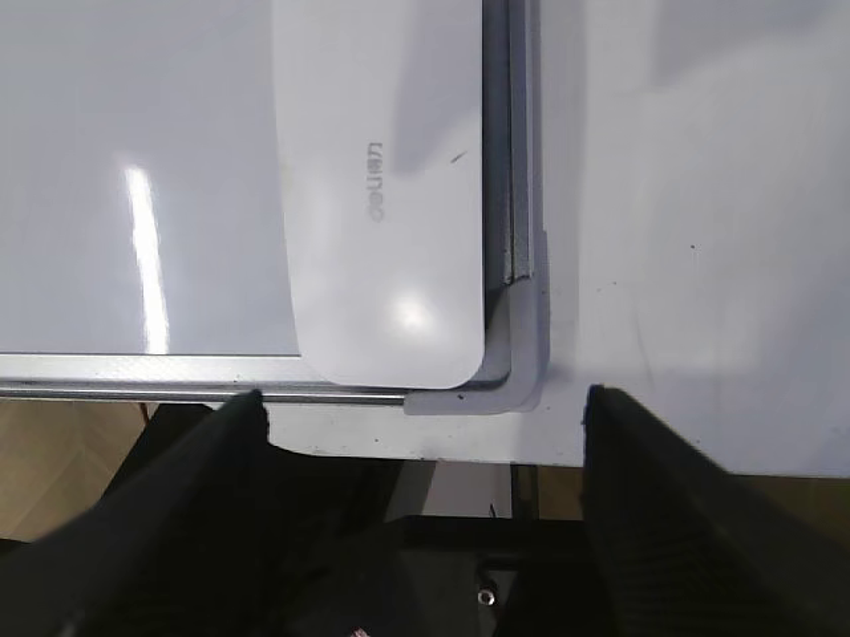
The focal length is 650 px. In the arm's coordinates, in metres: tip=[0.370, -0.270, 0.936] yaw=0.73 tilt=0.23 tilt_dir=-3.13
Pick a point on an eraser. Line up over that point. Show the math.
Eraser: pixel (379, 186)
Going straight down, the gripper lands at: (463, 308)
Gap right in the image: about -0.025 m
Gap up in the image: about 0.037 m
Image right, in the arm's axes = (cos(yaw), sin(yaw)) = (cos(0.73), sin(0.73)) = (0.745, 0.667)
Image up, in the arm's axes = (-sin(yaw), cos(yaw)) = (-0.667, 0.745)
Move = gap right * image right + gap up * image up = -0.025 * (0.745, 0.667) + 0.037 * (-0.667, 0.745) = (-0.043, 0.011) m
Target = tip + move = (0.370, -0.270) + (-0.043, 0.011) = (0.327, -0.259) m
Length of the move = sqrt((-0.043)^2 + 0.011^2) = 0.044 m
Already lined up (within 0.02 m)? 0.044 >= 0.02, so no
